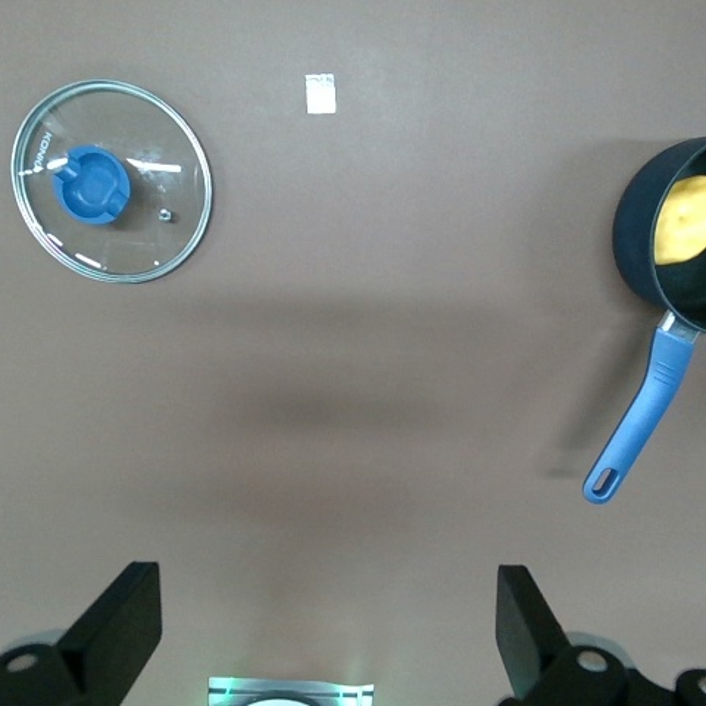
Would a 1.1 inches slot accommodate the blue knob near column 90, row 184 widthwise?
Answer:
No
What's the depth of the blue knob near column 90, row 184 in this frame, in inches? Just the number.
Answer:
18
